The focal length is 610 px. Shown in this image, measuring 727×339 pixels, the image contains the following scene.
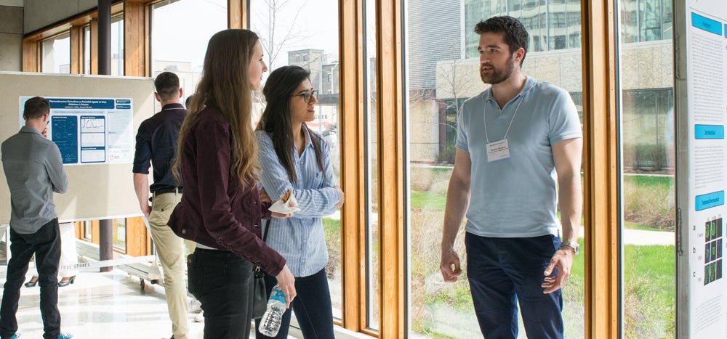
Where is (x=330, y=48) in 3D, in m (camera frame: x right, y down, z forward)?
(-0.22, -0.81, 4.08)

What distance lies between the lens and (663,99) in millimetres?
2514

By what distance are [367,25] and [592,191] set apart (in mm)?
1788

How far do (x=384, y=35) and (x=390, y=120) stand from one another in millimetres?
496

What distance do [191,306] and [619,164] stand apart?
223 centimetres

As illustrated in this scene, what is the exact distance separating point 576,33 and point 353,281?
2001mm

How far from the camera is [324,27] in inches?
163

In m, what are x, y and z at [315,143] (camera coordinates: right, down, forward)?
(-0.19, -0.10, 2.35)

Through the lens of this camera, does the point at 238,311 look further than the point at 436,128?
No

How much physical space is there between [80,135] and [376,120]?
2.94 meters

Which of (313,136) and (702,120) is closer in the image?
(702,120)

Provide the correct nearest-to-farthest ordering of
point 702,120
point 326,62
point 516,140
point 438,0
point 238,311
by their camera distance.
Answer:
point 702,120 < point 238,311 < point 516,140 < point 438,0 < point 326,62

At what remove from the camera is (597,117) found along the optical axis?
2.62m

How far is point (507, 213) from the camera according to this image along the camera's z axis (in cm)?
213

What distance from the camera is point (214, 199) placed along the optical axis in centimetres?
170

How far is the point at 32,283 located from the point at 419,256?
416 cm

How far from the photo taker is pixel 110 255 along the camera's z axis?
618 cm

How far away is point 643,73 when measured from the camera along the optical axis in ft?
8.47

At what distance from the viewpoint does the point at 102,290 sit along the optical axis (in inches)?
220

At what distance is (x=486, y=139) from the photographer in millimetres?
2213

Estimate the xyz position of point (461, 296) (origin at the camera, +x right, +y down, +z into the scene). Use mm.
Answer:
(525, 683, 3262)

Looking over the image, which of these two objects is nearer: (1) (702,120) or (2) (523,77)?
(1) (702,120)

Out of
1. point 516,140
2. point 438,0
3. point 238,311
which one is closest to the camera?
point 238,311
